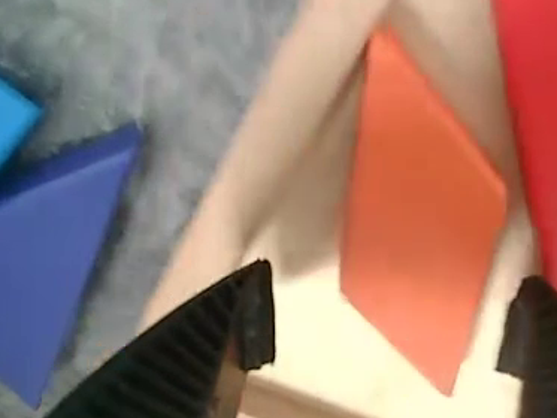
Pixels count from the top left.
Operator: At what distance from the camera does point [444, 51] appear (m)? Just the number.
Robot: 0.105
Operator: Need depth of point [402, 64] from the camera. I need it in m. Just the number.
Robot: 0.101
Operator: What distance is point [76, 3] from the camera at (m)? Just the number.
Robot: 0.109
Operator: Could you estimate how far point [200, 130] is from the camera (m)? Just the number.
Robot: 0.119
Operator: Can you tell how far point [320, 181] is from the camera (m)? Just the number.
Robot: 0.121
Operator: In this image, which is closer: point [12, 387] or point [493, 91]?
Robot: point [493, 91]
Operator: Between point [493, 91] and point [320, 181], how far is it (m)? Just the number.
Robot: 0.034
